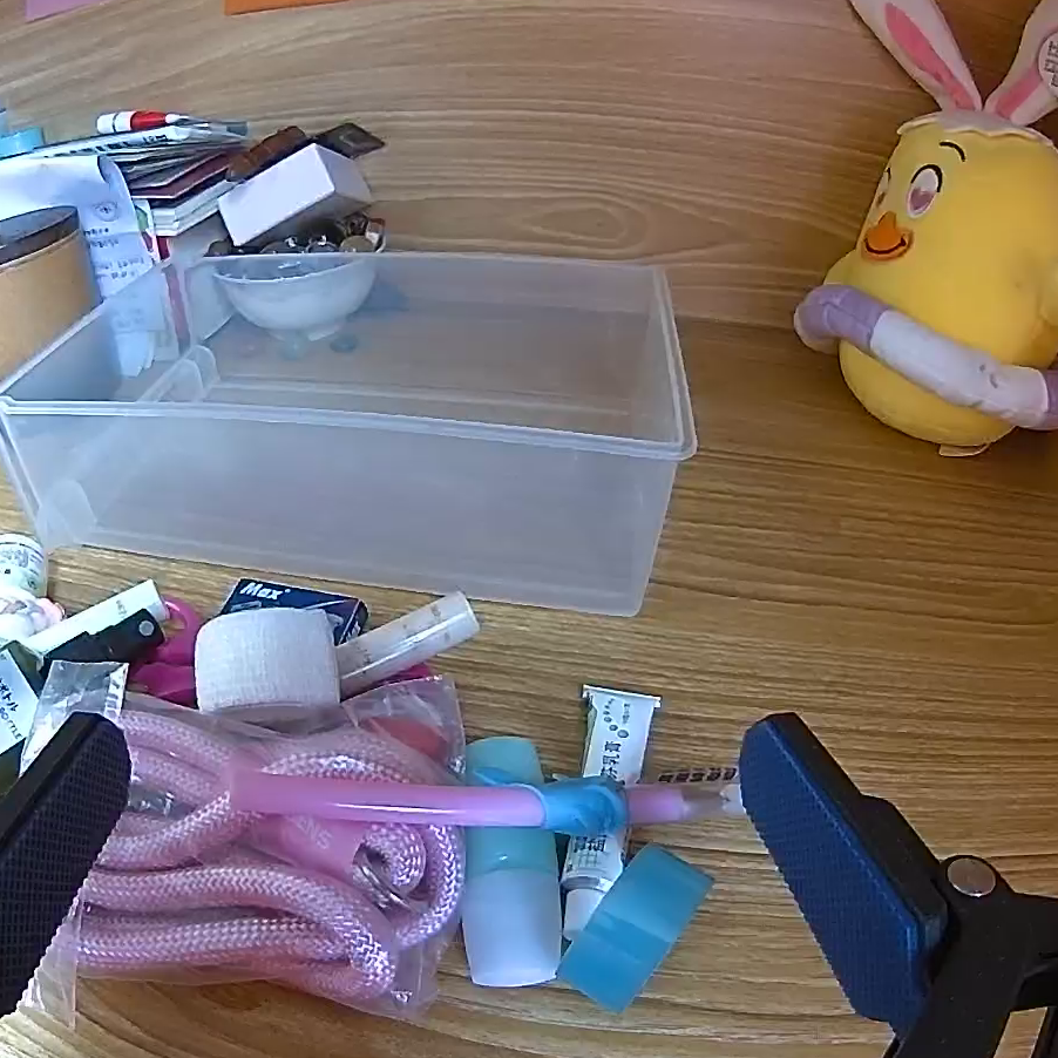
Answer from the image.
Ignore everything else; how wide is the white roll at pixel <255, 659>?
About 1.0 inches.

Next, the distance between the brown mug at pixel <20, 278> and the white roll at pixel <255, 659>.
About 10.7 inches.

